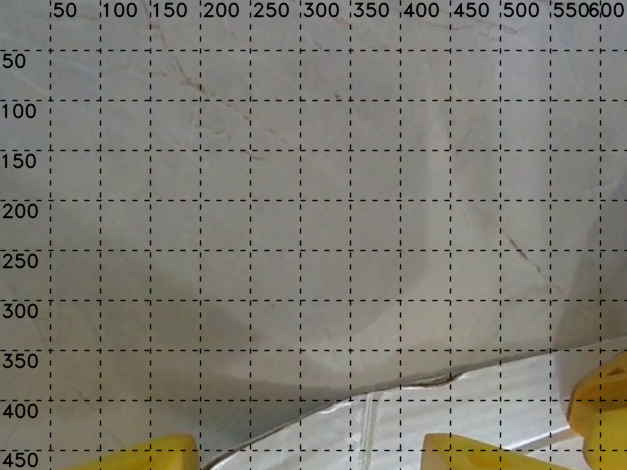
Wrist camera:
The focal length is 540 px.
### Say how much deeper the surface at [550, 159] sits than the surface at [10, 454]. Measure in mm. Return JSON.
{"estimate_mm": 56}

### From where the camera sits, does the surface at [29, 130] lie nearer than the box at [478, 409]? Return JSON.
{"estimate": true}

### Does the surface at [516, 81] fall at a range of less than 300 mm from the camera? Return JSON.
{"estimate": true}

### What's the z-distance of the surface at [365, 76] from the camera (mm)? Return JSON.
{"estimate_mm": 102}

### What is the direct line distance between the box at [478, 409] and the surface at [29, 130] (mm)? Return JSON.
{"estimate_mm": 122}

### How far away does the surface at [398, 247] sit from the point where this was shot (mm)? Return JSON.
{"estimate_mm": 114}

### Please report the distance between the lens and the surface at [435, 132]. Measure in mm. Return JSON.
{"estimate_mm": 114}

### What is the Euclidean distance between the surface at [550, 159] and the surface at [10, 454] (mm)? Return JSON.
{"estimate_mm": 131}

